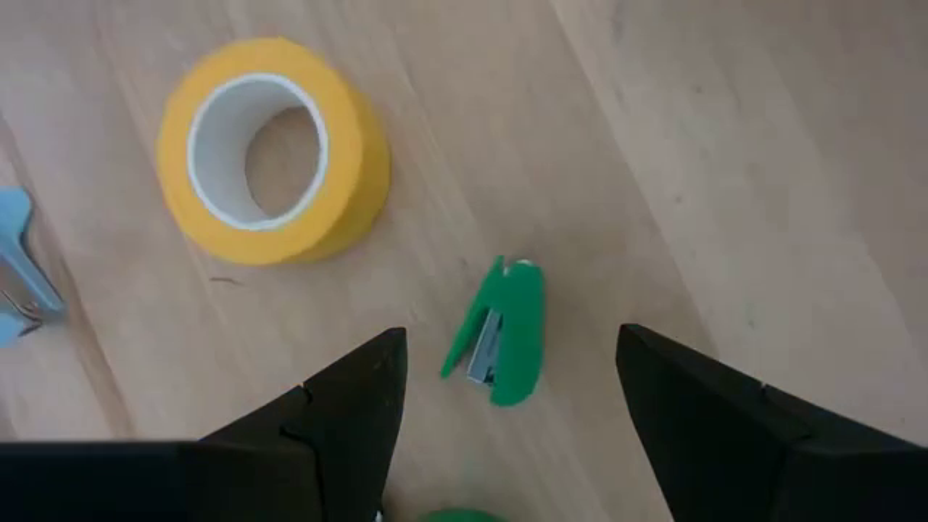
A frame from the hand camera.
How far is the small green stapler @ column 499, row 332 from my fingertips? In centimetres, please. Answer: about 2.0 cm
